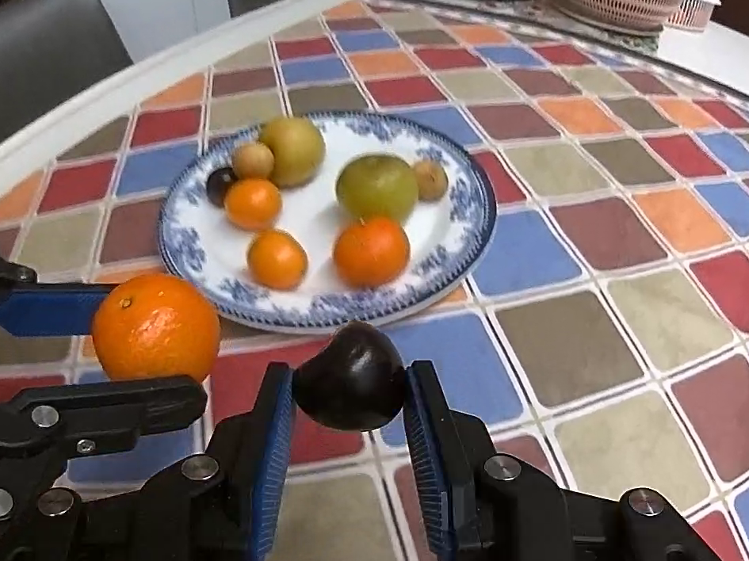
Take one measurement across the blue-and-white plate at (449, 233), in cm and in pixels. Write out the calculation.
Real size ≈ 21.2 cm
Opposite edges: (159, 245), (494, 197)
Apparent size = sqrt((494 - 159)^2 + (245 - 197)^2) = 338 px
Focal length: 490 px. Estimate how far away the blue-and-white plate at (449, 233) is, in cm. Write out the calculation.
Depth = focal length * real size / apparent size = 490 * 21.2 / 338 = 30.7 cm
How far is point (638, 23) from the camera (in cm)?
58.5
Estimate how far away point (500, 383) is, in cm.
22.2
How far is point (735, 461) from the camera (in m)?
0.171
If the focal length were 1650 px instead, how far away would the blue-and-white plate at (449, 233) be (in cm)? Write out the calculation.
Depth = focal length * real size / apparent size = 1650 * 21.2 / 338 = 103.5 cm
